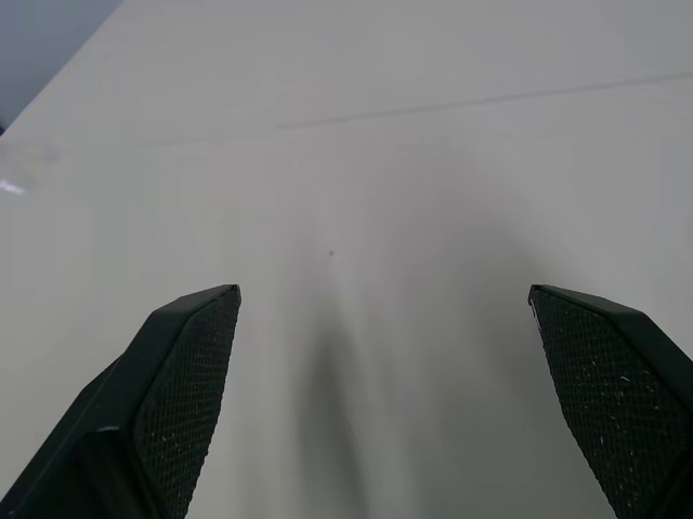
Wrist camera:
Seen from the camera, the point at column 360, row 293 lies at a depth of 156 mm.
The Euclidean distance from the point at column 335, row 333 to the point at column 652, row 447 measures 100 mm.
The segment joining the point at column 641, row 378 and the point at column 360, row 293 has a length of 101 mm.
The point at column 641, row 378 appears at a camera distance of 63 mm.
